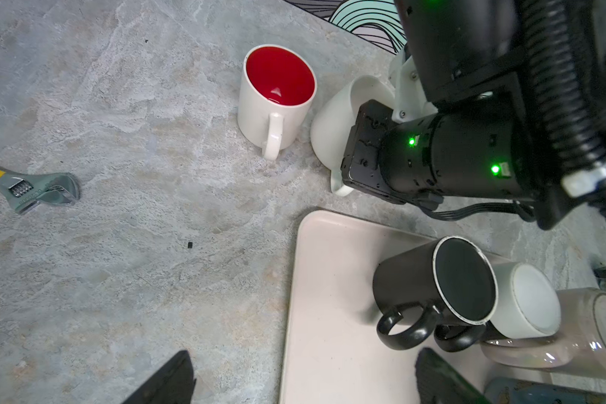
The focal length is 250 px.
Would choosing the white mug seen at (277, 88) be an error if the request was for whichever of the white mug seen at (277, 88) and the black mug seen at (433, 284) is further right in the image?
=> Yes
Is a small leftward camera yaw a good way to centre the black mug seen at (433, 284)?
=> No
